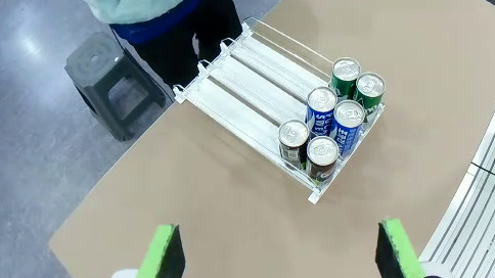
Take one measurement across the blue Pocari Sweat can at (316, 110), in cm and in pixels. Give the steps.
True size ≈ 4.3 cm
Edges: (307, 110), (333, 112)
Size in the image = sqrt((333 - 307)^2 + (112 - 110)^2) = 26 px
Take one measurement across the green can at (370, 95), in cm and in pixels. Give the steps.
True size ≈ 4.9 cm
Edges: (355, 92), (382, 98)
Size in the image = sqrt((382 - 355)^2 + (98 - 92)^2) = 28 px
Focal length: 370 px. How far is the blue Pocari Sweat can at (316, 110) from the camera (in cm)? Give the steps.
Depth = focal length * true size / size in the image = 370 * 4.3 / 26 = 61.2 cm
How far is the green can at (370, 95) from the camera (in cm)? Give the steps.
Depth = focal length * true size / size in the image = 370 * 4.9 / 28 = 64.8 cm
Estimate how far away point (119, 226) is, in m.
0.664
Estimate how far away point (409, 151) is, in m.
0.717
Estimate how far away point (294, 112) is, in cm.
76.4
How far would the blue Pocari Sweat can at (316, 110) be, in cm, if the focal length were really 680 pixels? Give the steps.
Depth = focal length * true size / size in the image = 680 * 4.3 / 26 = 112.5 cm
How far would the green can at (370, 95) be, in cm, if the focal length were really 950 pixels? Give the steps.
Depth = focal length * true size / size in the image = 950 * 4.9 / 28 = 166.2 cm
